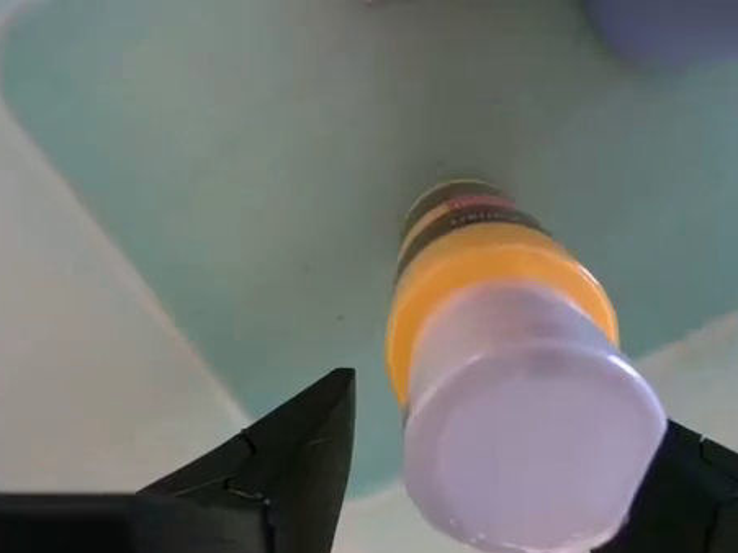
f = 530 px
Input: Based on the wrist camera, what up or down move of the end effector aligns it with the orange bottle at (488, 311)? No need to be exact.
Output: up 31 mm
